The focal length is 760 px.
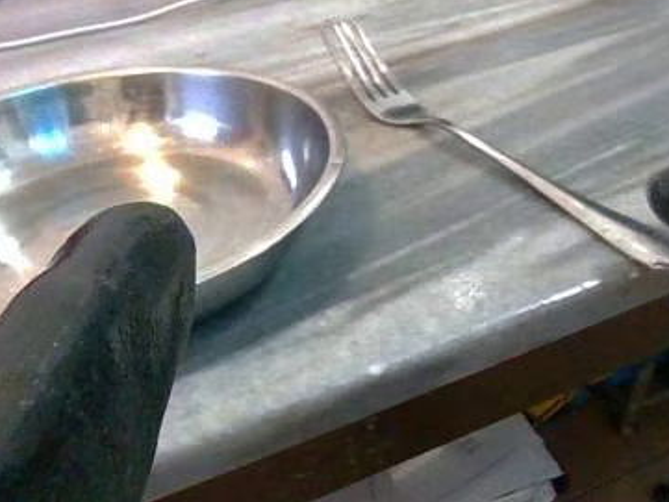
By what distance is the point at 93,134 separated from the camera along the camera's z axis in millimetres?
293

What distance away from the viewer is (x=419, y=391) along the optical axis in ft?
0.727

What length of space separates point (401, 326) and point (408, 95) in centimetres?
16.0

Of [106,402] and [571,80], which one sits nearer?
[106,402]

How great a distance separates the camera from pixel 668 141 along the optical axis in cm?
29.6

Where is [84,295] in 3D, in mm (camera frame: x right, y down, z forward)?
(-24, 4, 75)

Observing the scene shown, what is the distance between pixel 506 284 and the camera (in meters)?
0.232

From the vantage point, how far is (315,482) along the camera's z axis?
228 millimetres

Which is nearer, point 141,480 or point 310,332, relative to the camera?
point 141,480

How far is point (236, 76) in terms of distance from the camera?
0.293 metres

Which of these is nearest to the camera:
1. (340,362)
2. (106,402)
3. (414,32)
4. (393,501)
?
(106,402)

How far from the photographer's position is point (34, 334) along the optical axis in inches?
2.74

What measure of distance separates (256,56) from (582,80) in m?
0.169

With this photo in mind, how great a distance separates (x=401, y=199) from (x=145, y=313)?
19.7 cm

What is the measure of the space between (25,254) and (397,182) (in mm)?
132

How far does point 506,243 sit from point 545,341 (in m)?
0.035

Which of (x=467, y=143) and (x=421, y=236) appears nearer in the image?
(x=421, y=236)

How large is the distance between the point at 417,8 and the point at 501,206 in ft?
0.760

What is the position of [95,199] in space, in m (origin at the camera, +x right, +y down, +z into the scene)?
(-0.085, -0.019, 0.277)

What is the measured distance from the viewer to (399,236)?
256 mm

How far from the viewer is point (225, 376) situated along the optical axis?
0.690 feet

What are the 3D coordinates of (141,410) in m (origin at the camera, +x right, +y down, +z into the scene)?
(-0.020, 0.017, 0.083)

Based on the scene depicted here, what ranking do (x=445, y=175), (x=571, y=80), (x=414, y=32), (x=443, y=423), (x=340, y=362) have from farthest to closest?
(x=414, y=32), (x=571, y=80), (x=445, y=175), (x=443, y=423), (x=340, y=362)
